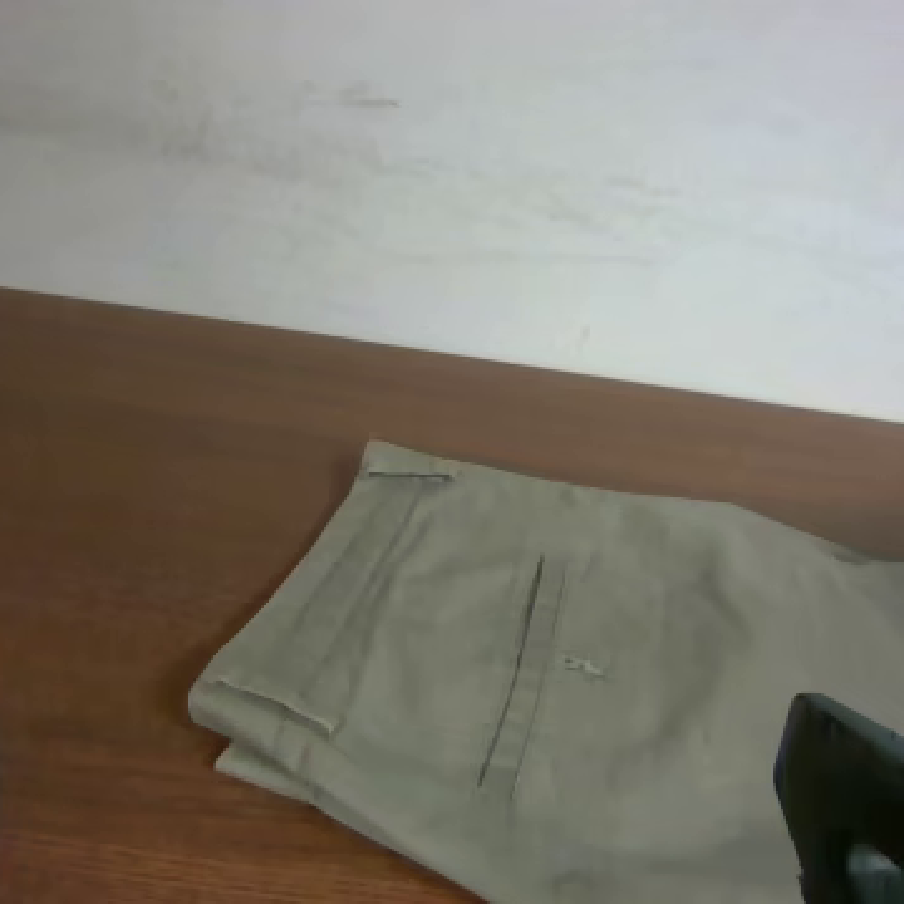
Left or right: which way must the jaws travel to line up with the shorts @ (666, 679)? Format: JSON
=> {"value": "right"}
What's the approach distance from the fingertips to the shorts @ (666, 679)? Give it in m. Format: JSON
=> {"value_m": 0.208}
